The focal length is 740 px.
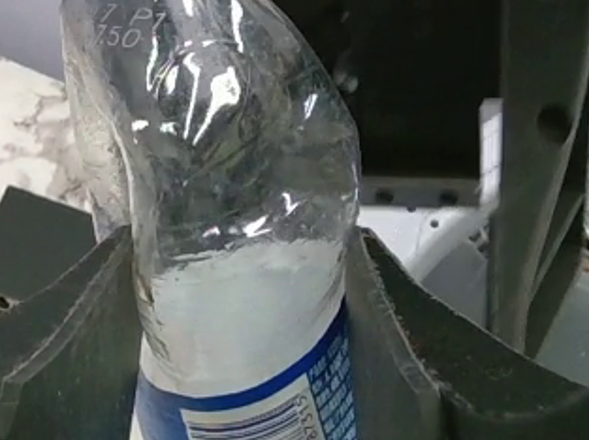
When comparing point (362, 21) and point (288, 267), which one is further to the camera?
point (362, 21)

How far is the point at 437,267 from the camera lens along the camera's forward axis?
1.606ft

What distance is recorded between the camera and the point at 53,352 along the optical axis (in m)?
0.087

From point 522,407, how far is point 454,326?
2.6 centimetres

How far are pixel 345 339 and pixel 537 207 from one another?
5.7 cm

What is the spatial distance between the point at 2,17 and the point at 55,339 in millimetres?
699

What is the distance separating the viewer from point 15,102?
2.165 ft

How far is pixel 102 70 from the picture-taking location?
4.76 inches

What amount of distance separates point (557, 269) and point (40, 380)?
0.541 feet

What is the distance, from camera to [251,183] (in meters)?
0.125

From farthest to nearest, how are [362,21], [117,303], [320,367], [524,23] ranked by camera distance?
[362,21] > [524,23] > [320,367] > [117,303]

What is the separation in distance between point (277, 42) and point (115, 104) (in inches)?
1.19

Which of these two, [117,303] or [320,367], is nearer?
[117,303]

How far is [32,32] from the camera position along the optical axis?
714 millimetres

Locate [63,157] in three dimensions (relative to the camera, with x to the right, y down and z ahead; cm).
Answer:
(-20.3, -5.6, 63.9)

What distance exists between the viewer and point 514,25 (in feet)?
0.528

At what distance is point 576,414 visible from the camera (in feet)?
0.140

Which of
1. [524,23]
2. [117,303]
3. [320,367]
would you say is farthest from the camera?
[524,23]

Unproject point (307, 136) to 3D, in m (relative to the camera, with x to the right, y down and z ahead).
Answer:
(0.002, -0.015, 0.129)

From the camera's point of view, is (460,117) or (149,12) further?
(460,117)

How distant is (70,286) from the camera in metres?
0.110

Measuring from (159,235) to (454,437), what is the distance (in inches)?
3.03

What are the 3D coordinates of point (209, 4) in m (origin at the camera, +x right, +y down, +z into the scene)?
(-0.014, -0.036, 0.121)
